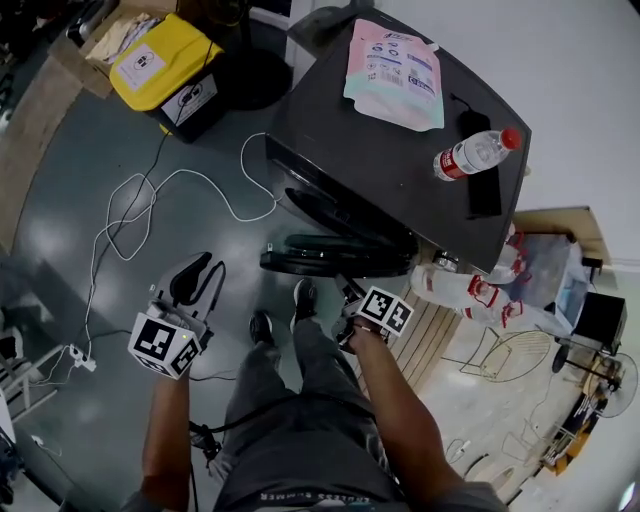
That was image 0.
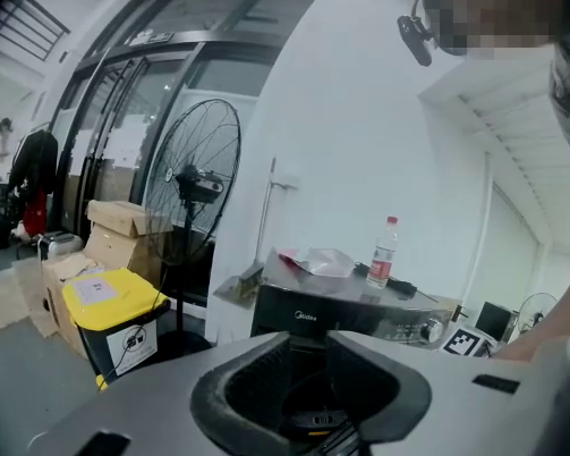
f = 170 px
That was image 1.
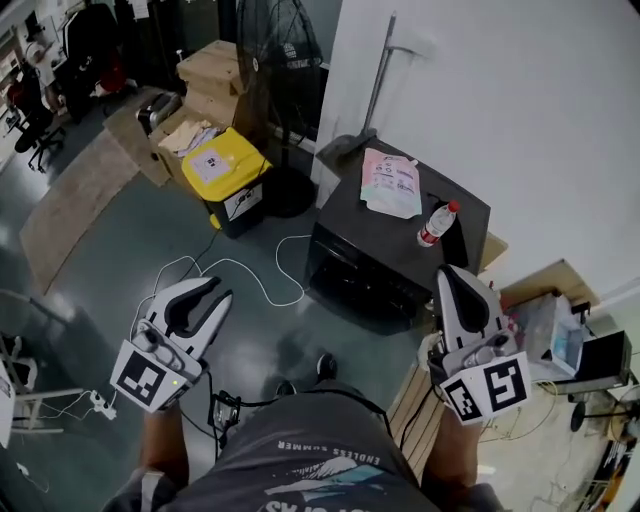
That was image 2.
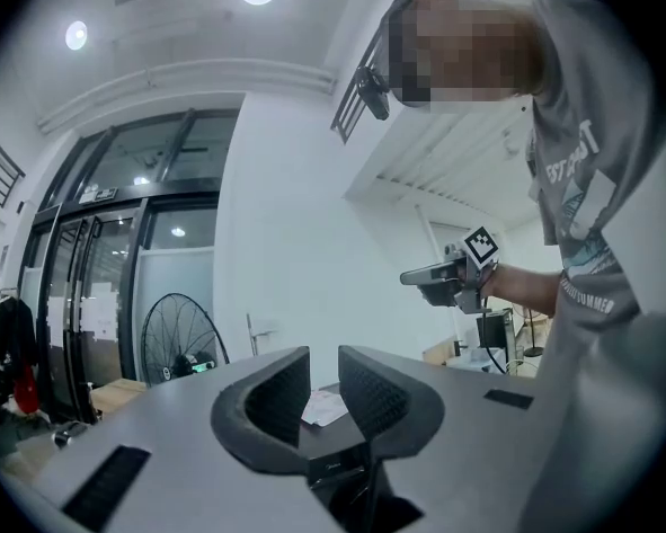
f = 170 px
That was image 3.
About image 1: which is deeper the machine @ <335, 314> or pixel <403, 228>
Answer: pixel <403, 228>
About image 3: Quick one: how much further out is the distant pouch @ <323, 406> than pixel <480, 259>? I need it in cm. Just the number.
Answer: 28.2
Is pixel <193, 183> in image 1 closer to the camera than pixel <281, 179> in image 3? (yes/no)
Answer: Yes
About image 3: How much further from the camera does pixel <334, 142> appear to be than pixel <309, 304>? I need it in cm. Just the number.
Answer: 67.8
